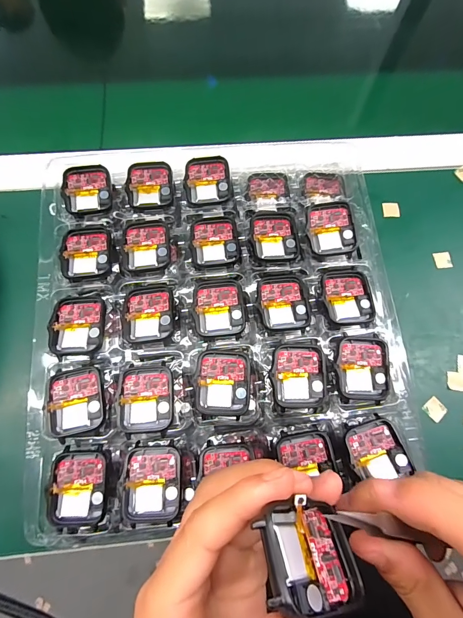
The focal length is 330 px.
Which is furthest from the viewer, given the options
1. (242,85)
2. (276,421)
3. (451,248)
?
(242,85)

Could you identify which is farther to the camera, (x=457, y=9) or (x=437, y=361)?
(x=457, y=9)

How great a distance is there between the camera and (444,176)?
333mm

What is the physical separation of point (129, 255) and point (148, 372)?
9.4 cm

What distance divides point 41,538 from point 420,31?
1.659 m

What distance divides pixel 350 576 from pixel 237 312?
159 millimetres

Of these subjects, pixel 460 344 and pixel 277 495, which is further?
pixel 460 344

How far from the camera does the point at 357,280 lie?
257mm

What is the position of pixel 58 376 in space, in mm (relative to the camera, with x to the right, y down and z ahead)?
(-121, 47, 229)

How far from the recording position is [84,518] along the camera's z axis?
0.681ft

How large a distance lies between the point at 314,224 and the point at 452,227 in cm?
15.5

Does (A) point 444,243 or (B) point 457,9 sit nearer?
(A) point 444,243

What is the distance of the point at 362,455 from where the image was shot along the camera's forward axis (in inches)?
8.64

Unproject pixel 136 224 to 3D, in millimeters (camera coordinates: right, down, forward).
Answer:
(-76, -68, 265)

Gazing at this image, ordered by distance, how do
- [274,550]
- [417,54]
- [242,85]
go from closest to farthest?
[274,550] → [242,85] → [417,54]

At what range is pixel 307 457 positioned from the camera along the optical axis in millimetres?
218

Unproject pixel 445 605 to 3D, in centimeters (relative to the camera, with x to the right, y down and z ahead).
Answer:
(9.4, 12.9, 14.3)

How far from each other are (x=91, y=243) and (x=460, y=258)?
327 mm

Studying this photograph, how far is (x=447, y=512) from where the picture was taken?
12.5cm

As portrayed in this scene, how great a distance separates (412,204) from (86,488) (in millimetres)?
365

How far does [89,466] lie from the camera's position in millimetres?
215

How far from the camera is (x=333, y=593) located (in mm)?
124

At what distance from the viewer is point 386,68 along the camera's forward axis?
67.7 centimetres
